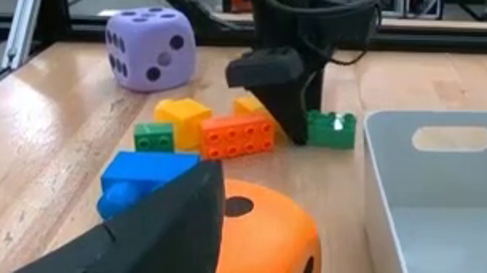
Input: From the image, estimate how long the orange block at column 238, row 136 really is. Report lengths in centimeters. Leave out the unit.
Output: 6.4
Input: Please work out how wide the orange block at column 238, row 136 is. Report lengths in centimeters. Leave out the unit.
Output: 3.6
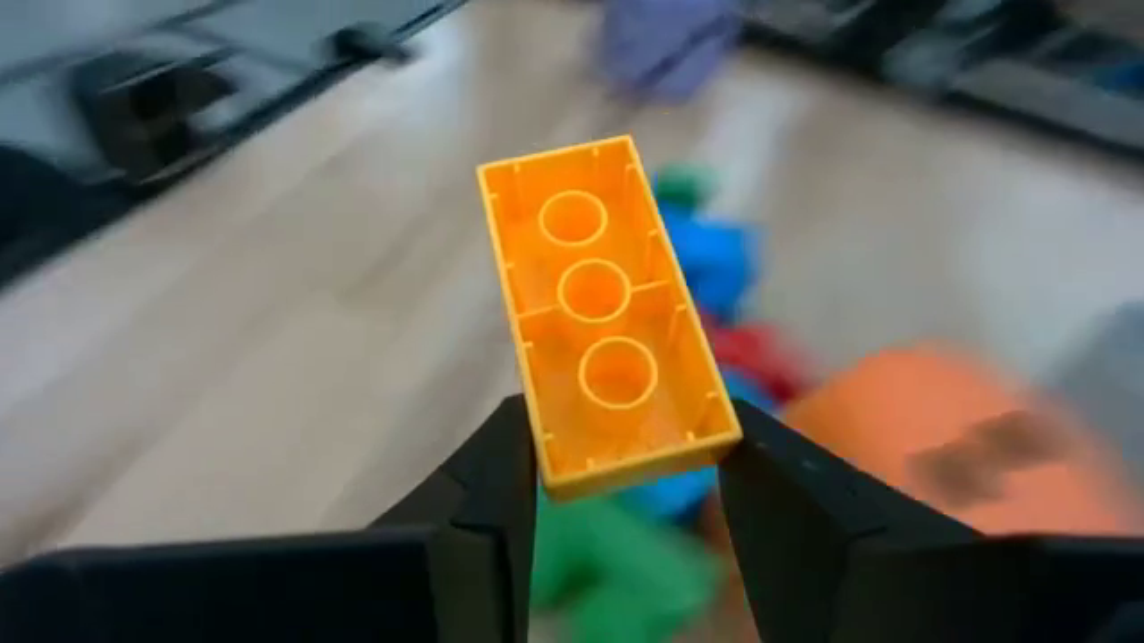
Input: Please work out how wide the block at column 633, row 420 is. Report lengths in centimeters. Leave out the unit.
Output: 3.0
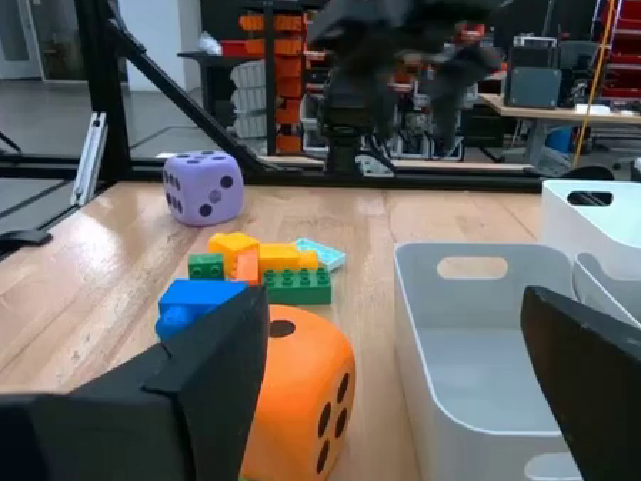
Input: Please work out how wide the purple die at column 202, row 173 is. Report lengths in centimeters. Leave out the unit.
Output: 9.4
